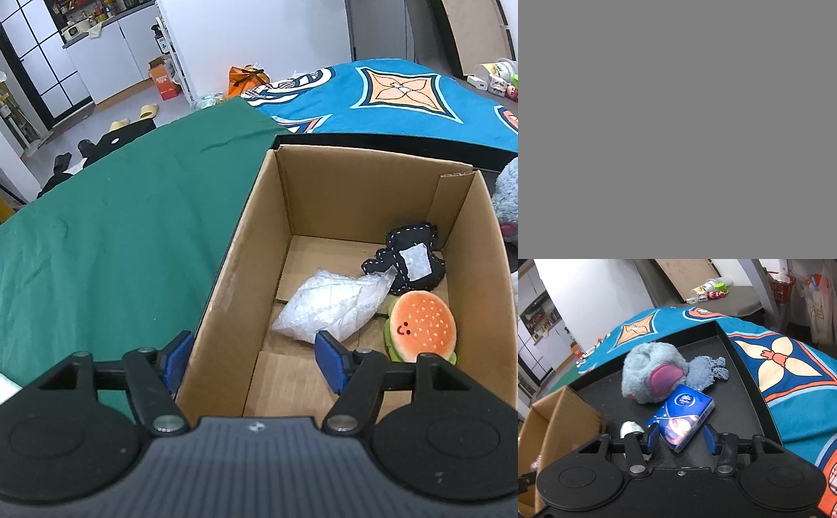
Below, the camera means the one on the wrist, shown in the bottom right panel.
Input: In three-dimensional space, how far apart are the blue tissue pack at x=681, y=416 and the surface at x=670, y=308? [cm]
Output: 45.4
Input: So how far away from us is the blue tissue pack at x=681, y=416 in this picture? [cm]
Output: 15.4
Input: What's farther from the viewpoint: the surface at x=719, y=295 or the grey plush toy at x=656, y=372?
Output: surface at x=719, y=295
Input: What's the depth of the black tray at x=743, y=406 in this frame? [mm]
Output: 160
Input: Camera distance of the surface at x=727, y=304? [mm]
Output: 426
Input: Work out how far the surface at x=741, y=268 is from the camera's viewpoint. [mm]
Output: 510
